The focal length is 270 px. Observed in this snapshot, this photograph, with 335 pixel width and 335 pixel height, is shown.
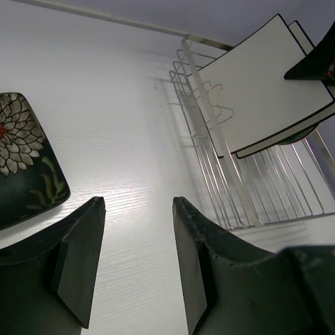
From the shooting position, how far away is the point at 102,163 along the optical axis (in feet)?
1.433

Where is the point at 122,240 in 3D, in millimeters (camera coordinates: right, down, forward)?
(-66, 107, 394)

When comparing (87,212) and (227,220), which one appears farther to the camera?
(227,220)

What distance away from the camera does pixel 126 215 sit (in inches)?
16.42

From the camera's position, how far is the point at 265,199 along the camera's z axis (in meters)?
0.607

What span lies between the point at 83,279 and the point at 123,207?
32.3 centimetres

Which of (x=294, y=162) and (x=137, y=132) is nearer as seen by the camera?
(x=137, y=132)

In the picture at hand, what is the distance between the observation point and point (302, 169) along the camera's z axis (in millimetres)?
739

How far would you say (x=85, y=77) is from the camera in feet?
1.653

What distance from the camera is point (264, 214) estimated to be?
58.2cm

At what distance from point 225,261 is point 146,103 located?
1.707 ft

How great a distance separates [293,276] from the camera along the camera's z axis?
35 millimetres

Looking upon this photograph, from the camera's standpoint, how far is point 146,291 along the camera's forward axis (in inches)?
14.87

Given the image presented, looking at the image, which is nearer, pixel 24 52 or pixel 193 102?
pixel 24 52

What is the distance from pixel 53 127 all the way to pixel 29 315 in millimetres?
402

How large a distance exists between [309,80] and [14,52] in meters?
0.507

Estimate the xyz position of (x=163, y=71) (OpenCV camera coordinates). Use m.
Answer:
(-0.010, -0.221, 0.633)
